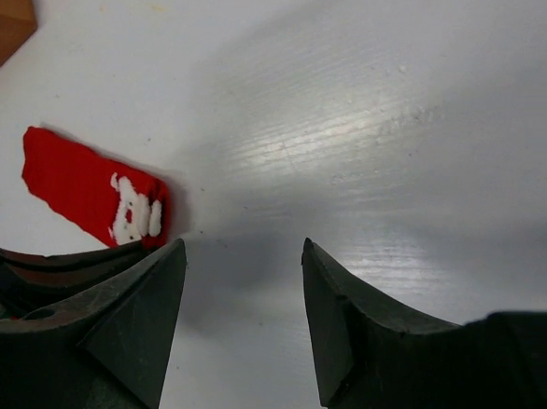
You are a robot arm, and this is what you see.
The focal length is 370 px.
How far must the end effector move forward until its tips are level with the red fabric sock seen at [119, 203]?
Options: 0.040 meters | 0.117 meters | 0.057 meters | 0.082 meters
-> 0.117 meters
Compute the lateral displacement of the red fabric sock seen at [119, 203] from the center of the fingertips.
Options: left by 0.112 meters | right by 0.112 meters
-> left by 0.112 meters
